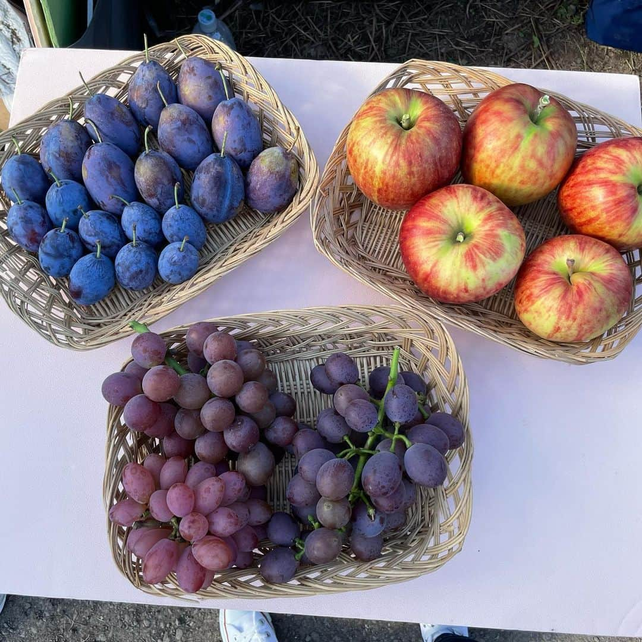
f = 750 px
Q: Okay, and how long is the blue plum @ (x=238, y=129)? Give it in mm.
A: I'd put the blue plum @ (x=238, y=129) at 73mm.
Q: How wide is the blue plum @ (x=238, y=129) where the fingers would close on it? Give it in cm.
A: Roughly 3.5cm.
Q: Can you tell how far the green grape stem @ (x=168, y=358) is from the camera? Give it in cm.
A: It's about 50.1cm away.
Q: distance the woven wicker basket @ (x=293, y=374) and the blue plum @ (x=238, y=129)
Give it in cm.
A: approx 18.6cm
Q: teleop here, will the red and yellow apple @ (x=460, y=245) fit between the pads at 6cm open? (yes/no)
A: no
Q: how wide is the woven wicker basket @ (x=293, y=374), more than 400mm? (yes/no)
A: no
